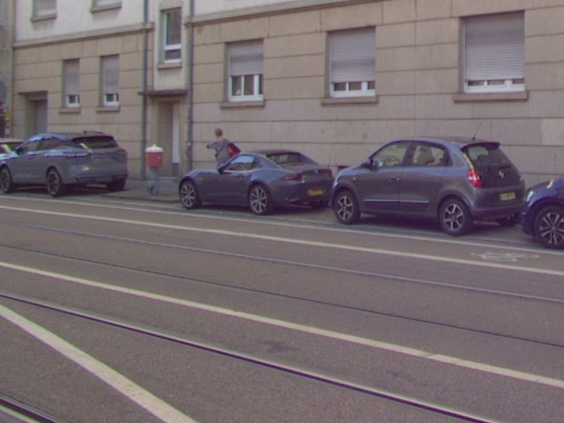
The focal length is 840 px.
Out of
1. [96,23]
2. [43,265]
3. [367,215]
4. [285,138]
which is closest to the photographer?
[43,265]

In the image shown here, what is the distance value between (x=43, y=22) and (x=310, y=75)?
14162mm

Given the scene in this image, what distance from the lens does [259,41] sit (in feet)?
74.7

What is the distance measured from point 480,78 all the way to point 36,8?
20.4 meters

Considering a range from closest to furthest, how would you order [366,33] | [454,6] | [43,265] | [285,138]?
1. [43,265]
2. [454,6]
3. [366,33]
4. [285,138]

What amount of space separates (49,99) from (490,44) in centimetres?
1894

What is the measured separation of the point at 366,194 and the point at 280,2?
9.03 metres

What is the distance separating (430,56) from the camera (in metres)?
18.1

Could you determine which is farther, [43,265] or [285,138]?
[285,138]

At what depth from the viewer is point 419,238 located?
13.3 metres

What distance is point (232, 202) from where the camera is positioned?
17606 mm

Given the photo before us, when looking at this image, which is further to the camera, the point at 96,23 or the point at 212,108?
the point at 96,23

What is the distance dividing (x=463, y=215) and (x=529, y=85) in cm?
453

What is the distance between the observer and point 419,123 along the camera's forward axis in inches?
727

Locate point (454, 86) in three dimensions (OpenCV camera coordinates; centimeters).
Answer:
(369, -258, 1769)

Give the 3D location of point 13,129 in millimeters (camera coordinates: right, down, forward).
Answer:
(-9706, -3052, 33663)

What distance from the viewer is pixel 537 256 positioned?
10.9m

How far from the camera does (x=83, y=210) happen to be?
64.9 ft

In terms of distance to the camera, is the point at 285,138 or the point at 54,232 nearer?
the point at 54,232

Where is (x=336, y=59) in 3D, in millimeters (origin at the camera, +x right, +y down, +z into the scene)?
(1335, -3621, 20692)

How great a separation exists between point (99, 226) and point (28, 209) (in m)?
5.20

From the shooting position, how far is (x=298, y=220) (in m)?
16.3

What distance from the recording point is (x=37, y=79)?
32.1 m
